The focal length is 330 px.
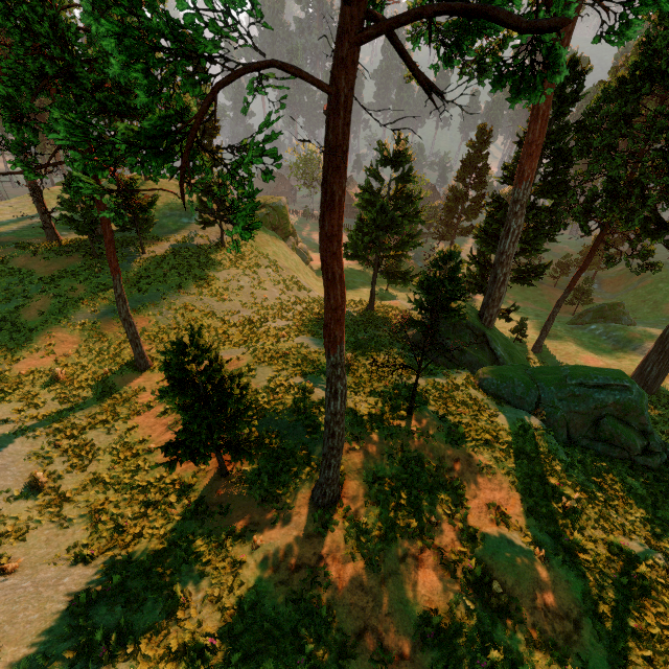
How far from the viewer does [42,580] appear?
881 cm

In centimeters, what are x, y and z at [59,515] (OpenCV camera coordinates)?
(-930, 613, 1130)

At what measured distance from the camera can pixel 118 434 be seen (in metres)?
15.8

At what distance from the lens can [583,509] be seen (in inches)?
467

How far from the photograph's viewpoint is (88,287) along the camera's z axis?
961 inches

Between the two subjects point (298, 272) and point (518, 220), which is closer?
point (518, 220)

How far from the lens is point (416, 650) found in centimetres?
778

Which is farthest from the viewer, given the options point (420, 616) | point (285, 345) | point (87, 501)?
point (285, 345)

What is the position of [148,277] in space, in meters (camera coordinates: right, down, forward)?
(-14.80, -4.55, 26.69)

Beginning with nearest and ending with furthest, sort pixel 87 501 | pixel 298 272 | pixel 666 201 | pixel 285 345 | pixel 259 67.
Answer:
pixel 259 67 < pixel 87 501 < pixel 285 345 < pixel 666 201 < pixel 298 272

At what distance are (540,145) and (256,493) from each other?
26268mm

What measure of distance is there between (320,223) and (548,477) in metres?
12.7

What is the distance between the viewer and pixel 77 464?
44.9ft

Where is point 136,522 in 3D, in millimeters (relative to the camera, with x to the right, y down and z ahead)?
(-6537, 6192, 11039)

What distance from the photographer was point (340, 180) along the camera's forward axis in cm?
568

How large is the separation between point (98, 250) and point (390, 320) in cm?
2715

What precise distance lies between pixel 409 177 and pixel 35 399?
29293mm

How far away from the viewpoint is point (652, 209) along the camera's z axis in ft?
88.1

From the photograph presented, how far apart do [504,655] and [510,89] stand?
11455 mm

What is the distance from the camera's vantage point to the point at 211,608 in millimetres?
8047

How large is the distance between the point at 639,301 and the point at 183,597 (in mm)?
66686

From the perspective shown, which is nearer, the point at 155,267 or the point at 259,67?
the point at 259,67
